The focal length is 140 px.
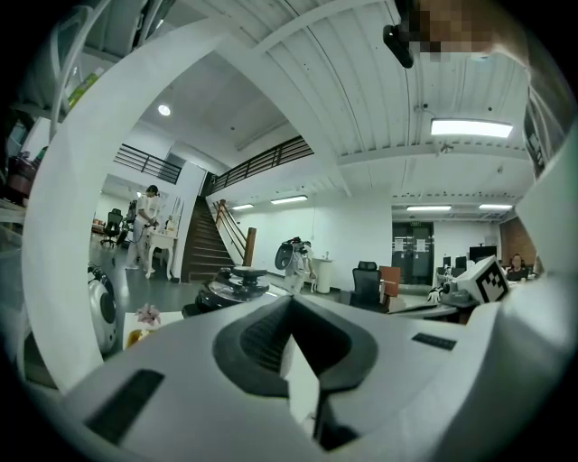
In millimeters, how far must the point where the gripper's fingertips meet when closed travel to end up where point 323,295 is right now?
2925

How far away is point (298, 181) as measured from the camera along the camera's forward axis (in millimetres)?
3042

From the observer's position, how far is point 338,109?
1.338 metres

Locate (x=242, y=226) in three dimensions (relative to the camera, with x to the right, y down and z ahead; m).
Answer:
(-1.950, -0.138, 5.492)

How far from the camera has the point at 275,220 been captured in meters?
4.520

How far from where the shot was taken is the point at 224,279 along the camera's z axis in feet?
1.043

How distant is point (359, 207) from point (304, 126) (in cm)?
232.4

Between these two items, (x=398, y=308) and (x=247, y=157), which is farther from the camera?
(x=247, y=157)

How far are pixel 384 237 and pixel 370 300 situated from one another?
57.03 inches

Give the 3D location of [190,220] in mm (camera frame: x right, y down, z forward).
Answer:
(-1710, -151, 2040)

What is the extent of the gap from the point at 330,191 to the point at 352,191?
594 millimetres

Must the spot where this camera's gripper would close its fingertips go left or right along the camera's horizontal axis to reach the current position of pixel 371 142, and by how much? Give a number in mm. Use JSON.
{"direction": "right", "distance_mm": 1285}

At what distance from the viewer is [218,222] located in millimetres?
4312

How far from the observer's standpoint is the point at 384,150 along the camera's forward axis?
5.718ft

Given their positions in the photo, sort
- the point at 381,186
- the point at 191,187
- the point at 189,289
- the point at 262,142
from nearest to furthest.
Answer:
the point at 189,289 < the point at 191,187 < the point at 381,186 < the point at 262,142

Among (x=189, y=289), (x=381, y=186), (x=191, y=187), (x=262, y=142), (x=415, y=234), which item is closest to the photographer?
(x=189, y=289)

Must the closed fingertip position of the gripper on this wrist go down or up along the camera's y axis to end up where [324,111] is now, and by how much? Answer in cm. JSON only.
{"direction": "up", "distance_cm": 159.0}

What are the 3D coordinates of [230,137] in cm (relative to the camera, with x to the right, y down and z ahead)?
(-268.7, -423.3, 526.5)

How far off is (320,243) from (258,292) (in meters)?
3.300

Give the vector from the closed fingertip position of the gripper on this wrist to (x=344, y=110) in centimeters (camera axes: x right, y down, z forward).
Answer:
(69.8, -157.4, 121.9)

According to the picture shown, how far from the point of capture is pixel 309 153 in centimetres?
280.1

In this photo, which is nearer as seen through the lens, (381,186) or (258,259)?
(381,186)

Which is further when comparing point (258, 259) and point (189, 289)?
point (258, 259)

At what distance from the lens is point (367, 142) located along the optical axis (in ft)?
5.726

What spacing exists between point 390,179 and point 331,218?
1.683 metres

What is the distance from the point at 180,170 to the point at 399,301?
27.343ft

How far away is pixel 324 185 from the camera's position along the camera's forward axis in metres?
3.354
